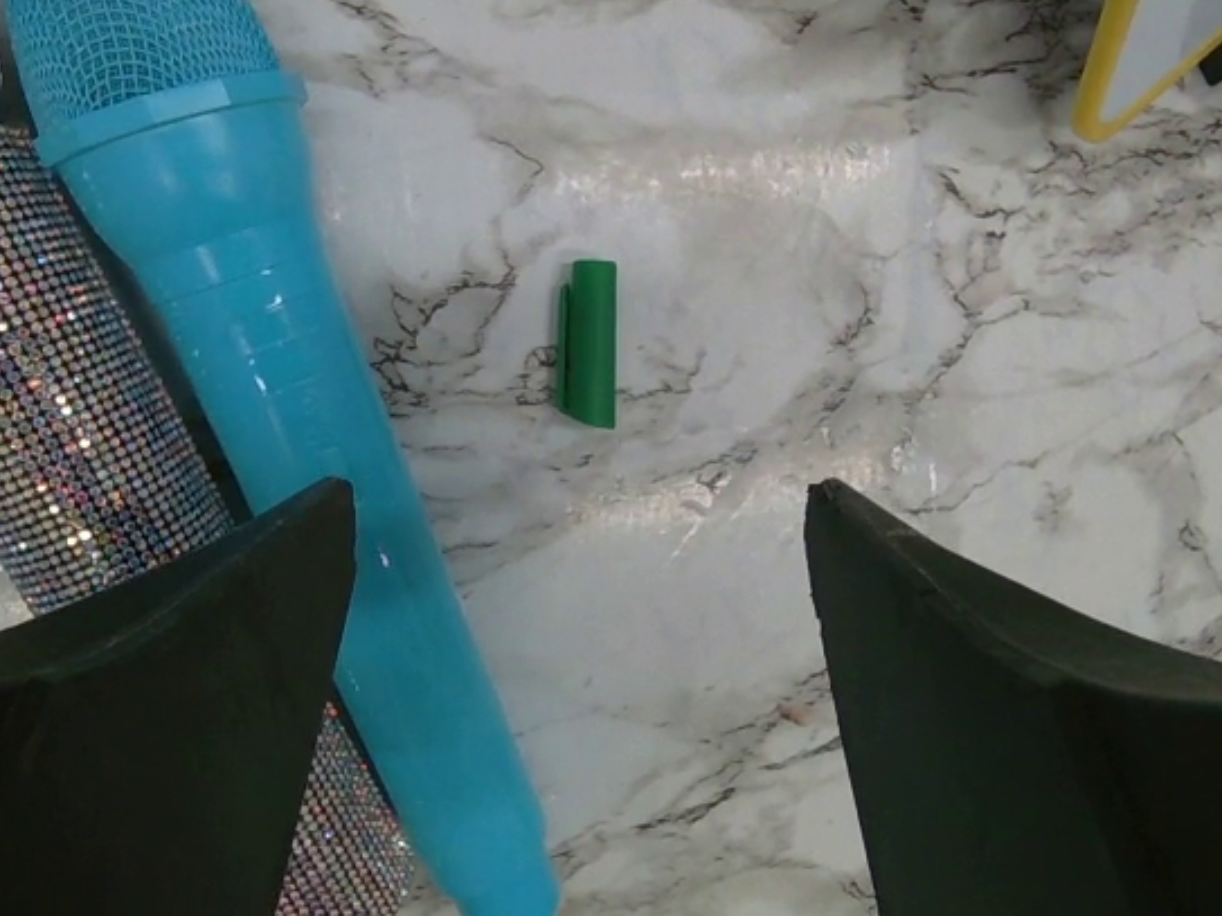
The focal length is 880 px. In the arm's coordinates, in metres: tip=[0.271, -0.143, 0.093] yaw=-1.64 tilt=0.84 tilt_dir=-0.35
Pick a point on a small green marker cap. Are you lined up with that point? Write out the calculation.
Small green marker cap: at (586, 370)
Where the gripper would land if it went straight down: (502, 438)
Gap right in the image ≈ 0.020 m
Gap up in the image ≈ 0.017 m
Image right, in the arm's axes = (cos(yaw), sin(yaw)) = (cos(-1.64), sin(-1.64)) = (-0.069, -0.998)
Image up, in the arm's axes = (-sin(yaw), cos(yaw)) = (0.998, -0.069)
Move = gap right × image right + gap up × image up = 0.020 × (-0.069, -0.998) + 0.017 × (0.998, -0.069) = (0.016, -0.021) m
Goal = tip + move = (0.271, -0.143) + (0.016, -0.021) = (0.287, -0.164) m
Distance to move = √(0.016² + (-0.021)²) = 0.026 m
Lined up (within 0.02 m)? 0.026 ≥ 0.02, so no
